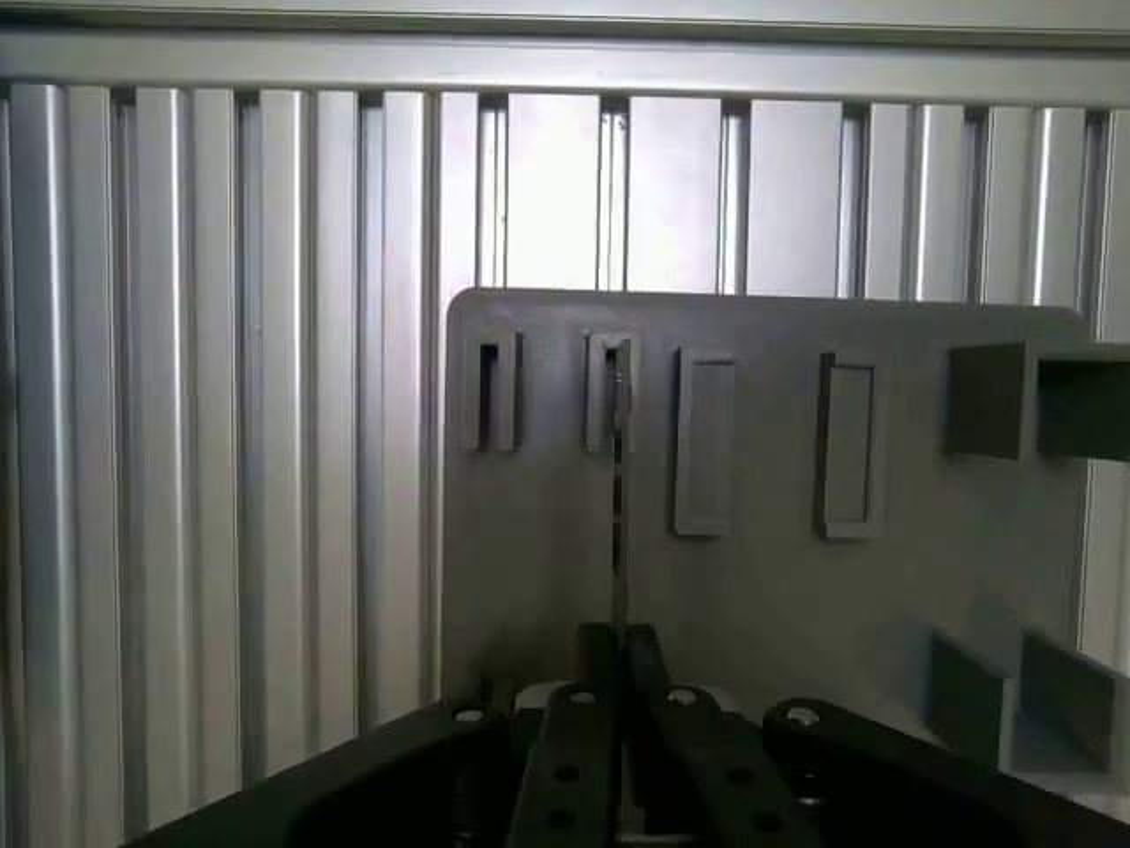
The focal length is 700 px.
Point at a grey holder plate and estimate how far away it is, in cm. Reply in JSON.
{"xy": [809, 530], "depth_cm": 22.5}
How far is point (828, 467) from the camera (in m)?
0.22
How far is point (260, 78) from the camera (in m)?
0.23
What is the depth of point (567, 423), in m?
0.22
